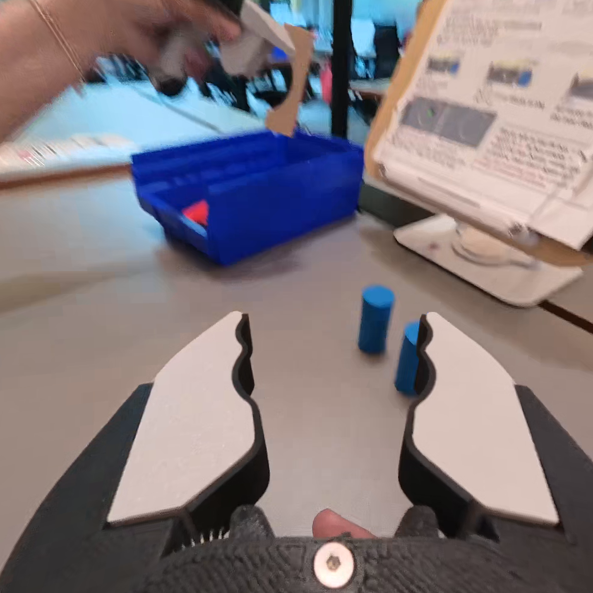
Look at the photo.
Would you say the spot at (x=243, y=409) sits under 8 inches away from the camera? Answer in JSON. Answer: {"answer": true}
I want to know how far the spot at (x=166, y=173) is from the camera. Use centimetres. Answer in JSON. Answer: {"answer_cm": 56.2}
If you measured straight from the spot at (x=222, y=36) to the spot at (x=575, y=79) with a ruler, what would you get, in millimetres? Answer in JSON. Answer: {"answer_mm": 320}
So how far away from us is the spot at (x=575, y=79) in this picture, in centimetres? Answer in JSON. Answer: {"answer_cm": 28.9}
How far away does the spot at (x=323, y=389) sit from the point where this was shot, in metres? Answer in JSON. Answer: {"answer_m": 0.290}
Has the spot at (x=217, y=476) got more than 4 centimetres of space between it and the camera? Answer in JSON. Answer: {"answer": true}
